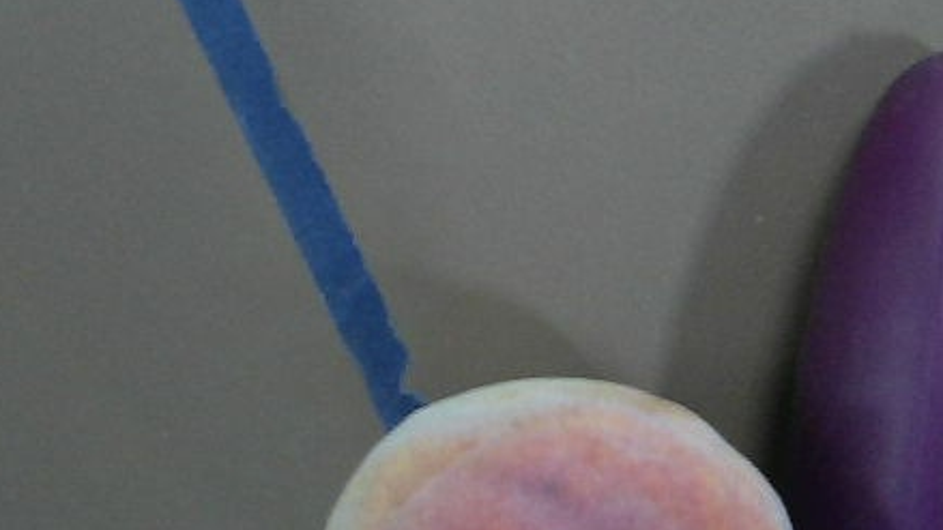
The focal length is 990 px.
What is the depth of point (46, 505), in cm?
17.8
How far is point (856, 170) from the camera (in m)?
0.172
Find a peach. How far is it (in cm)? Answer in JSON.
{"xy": [540, 509], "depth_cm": 12.4}
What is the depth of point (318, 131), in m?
0.179
